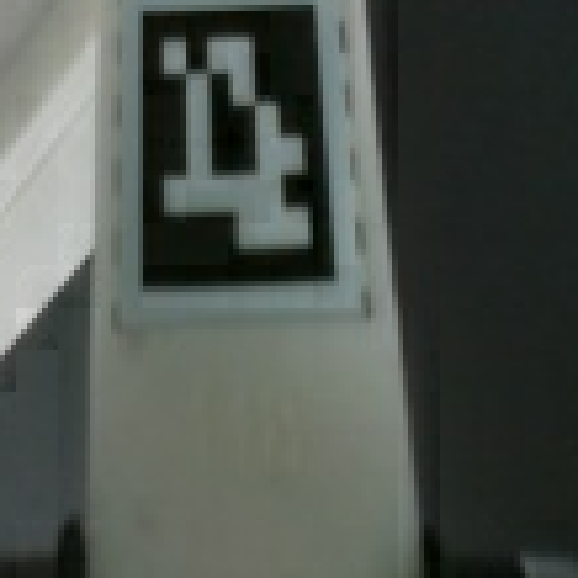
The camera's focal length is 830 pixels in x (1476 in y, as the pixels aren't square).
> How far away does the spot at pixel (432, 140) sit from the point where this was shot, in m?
About 0.249 meters
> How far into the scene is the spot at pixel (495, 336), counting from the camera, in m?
About 0.286 meters
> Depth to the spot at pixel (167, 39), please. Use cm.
About 8.9 centimeters
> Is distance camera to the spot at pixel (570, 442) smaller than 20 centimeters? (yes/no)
No
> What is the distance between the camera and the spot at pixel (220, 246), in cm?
About 8.4 centimeters
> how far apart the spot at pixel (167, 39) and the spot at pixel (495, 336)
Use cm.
About 21.4 centimeters
